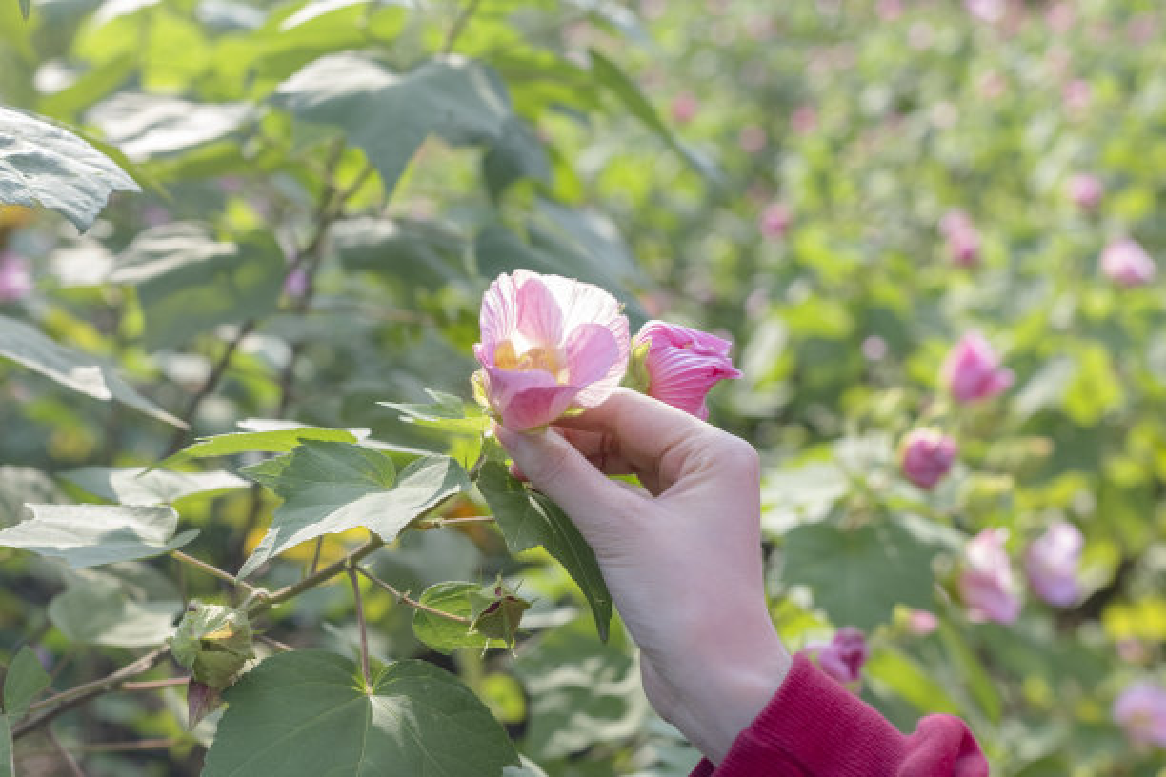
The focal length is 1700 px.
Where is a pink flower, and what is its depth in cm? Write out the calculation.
Position in the image: (547, 347)
Edge pixels: (484, 402), (608, 294)
Size in the image = sqrt((608 - 484)^2 + (402 - 294)^2) = 164 px
Real size ≈ 5.4 cm
Distance from the camera = focal length * real size / size in the image = 1700 * 5.4 / 164 = 56.0 cm
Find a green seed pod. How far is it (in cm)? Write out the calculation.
Position in the image: (214, 644)
Edge pixels: (206, 604), (220, 690)
Size in the image = sqrt((220 - 206)^2 + (690 - 604)^2) = 87 px
Real size ≈ 2.9 cm
Distance from the camera = focal length * real size / size in the image = 1700 * 2.9 / 87 = 56.7 cm
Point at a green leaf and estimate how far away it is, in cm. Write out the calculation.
Position in the image: (399, 105)
Edge pixels: (277, 98), (509, 111)
Size in the image = sqrt((509 - 277)^2 + (111 - 98)^2) = 232 px
Real size ≈ 10.6 cm
Distance from the camera = focal length * real size / size in the image = 1700 * 10.6 / 232 = 77.7 cm
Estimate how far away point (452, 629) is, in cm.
60.5
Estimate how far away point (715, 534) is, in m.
0.563
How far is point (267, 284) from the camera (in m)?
0.846
